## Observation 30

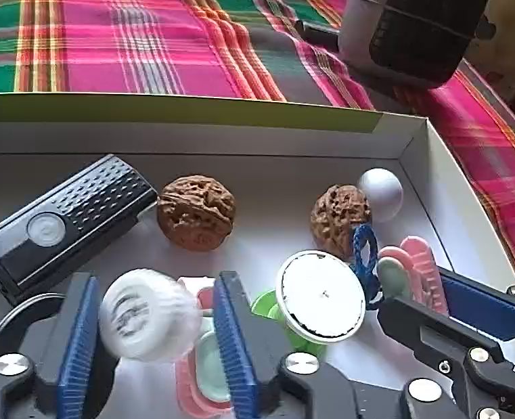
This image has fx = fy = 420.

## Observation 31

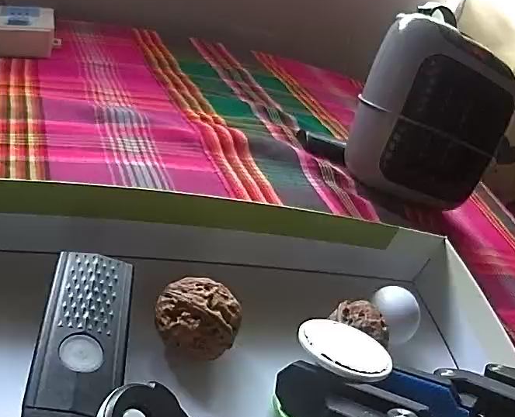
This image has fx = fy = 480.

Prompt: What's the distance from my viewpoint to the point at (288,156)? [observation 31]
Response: Close to 326mm.

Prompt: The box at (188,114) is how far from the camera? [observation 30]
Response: Estimated at 175mm.

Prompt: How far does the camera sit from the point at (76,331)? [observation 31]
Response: Its depth is about 127mm.

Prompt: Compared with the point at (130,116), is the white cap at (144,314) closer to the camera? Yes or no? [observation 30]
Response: Yes

